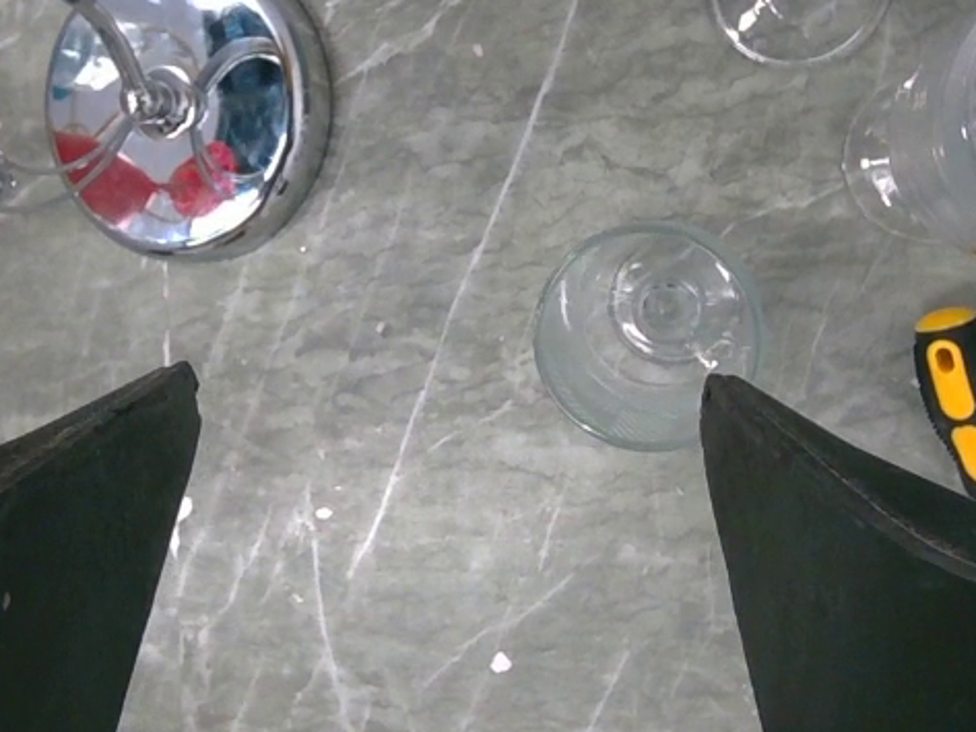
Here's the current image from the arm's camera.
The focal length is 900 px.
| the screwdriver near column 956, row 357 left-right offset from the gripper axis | Right by 17.6 cm. |
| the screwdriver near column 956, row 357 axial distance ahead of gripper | 10.1 cm. |
